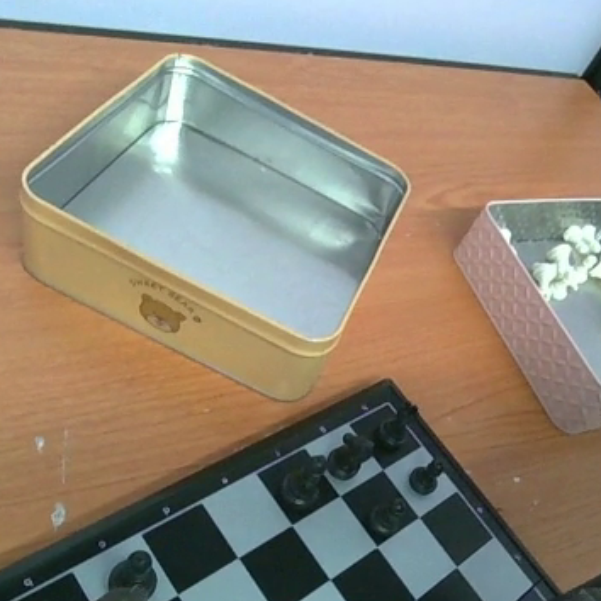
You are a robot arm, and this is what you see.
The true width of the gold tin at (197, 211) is 20.0 centimeters.
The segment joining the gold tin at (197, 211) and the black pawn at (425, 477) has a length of 23.2 centimeters.
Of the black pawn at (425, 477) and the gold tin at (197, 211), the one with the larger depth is the gold tin.
